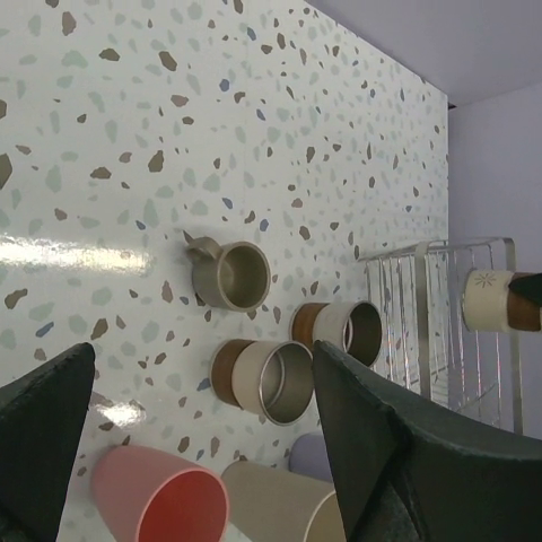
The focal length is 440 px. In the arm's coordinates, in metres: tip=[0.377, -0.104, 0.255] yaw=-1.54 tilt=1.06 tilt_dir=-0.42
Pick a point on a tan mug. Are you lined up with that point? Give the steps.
Tan mug: at (280, 367)
Where the gripper would land if lowered vertically: (19, 320)
Gap right in the picture ~ 0.248 m
Gap up in the picture ~ -0.054 m
Picture right, in the arm's axes = (cos(yaw), sin(yaw)) = (cos(-1.54), sin(-1.54)) = (0.031, -1.000)
Picture up, in the arm's axes = (-sin(yaw), cos(yaw)) = (1.000, 0.031)
Move = gap right * picture right + gap up * picture up = 0.248 * (0.031, -1.000) + (-0.054) * (1.000, 0.031) = (-0.046, -0.250) m
New position = tip + move = (0.377, -0.104) + (-0.046, -0.250) = (0.331, -0.354) m
Length of the move = sqrt((-0.046)**2 + (-0.250)**2) = 0.254 m
Lined up (within 0.02 m)? 0.254 >= 0.02, so no
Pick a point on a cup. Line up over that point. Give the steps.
Cup: at (182, 490)
Where the gripper would land if lowered vertically: (19, 320)
Gap right in the picture ~ 0.111 m
Gap up in the picture ~ -0.136 m
Picture right, in the arm's axes = (cos(yaw), sin(yaw)) = (cos(-1.54), sin(-1.54)) = (0.031, -1.000)
Picture up, in the arm's axes = (-sin(yaw), cos(yaw)) = (1.000, 0.031)
Move = gap right * picture right + gap up * picture up = 0.111 * (0.031, -1.000) + (-0.136) * (1.000, 0.031) = (-0.133, -0.115) m
New position = tip + move = (0.377, -0.104) + (-0.133, -0.115) = (0.244, -0.219) m
Length of the move = sqrt((-0.133)**2 + (-0.115)**2) = 0.176 m
Lined up before moving (within 0.02 m)? 0.176 >= 0.02, so no
